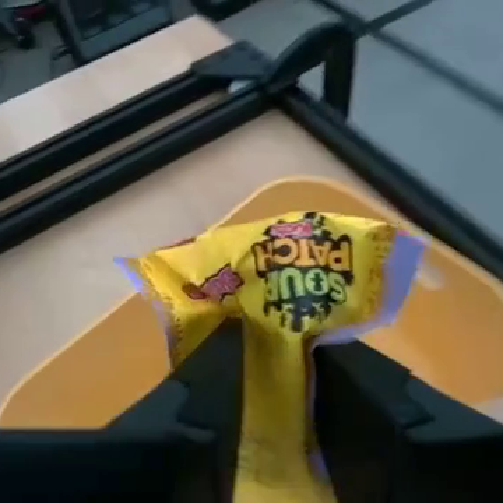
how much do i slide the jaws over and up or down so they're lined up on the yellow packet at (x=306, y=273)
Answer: 0.4 centimeters to the right, then 2.2 centimeters up
